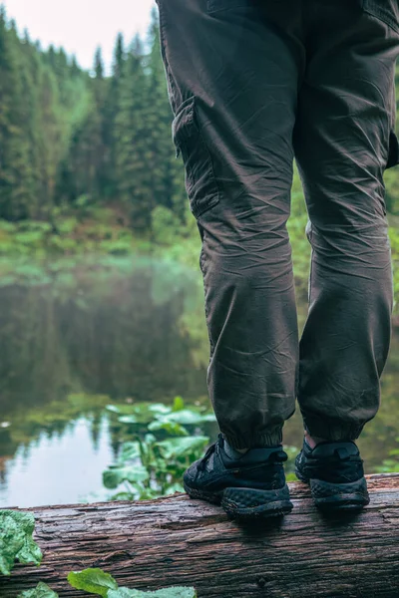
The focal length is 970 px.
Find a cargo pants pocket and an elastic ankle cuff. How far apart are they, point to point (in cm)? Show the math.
Cargo pants pocket: at (195, 158), depth ≈ 184.1 cm
Elastic ankle cuff: at (255, 440), depth ≈ 182.2 cm
Gap in the image plane ≈ 54.2 cm
Depth gap = 184.1 - 182.2 = 1.9 cm
Total distance = √(gap in the image plane² + depth gap²) = √(54.2² + 1.9²) = 54.2 cm
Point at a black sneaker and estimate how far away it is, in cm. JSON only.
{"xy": [241, 481], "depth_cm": 183.3}
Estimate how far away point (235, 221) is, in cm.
179.8
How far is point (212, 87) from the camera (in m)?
1.800
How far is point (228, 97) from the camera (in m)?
1.790
